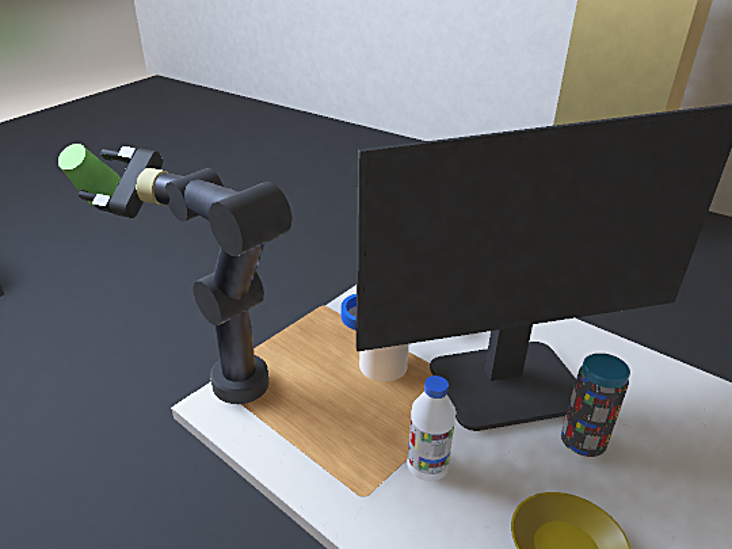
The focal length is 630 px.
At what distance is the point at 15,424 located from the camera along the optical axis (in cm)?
205.4

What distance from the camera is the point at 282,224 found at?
0.812 meters

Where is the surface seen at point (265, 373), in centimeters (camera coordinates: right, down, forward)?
(-16.9, 16.5, 103.7)

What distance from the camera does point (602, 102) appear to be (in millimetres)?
2741

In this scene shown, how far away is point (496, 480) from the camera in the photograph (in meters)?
0.922

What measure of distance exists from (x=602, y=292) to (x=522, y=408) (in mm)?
215

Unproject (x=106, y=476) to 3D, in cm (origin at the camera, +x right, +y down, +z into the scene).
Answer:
(-82.2, 64.2, 189.5)

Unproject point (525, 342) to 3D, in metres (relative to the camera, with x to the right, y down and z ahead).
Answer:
(0.249, 0.108, 1.046)

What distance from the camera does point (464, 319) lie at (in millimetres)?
969

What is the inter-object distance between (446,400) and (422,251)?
0.202 m

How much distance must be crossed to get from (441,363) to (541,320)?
0.187m

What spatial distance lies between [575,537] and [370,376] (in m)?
0.386

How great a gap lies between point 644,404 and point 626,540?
287mm

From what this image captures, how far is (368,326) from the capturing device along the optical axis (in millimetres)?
926

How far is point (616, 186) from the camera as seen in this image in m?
0.908

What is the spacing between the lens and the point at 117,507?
5.920 feet

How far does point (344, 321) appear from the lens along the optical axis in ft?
3.944
